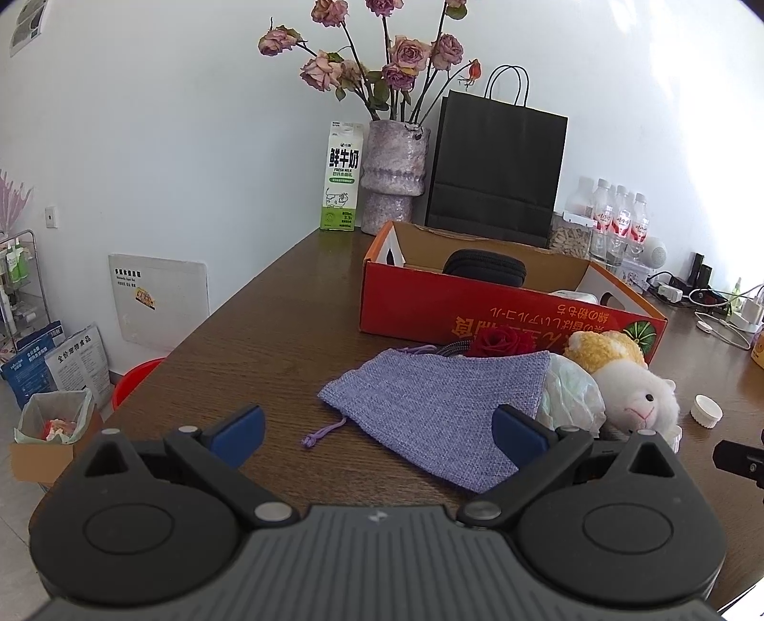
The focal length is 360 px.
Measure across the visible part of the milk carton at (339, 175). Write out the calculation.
Real size ≈ 7.1 cm
Opposite edges: (325, 174), (360, 178)
Apparent size = sqrt((360 - 325)^2 + (178 - 174)^2) = 35 px
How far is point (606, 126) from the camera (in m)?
0.641
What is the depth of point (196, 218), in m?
0.856
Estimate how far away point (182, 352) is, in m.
0.274
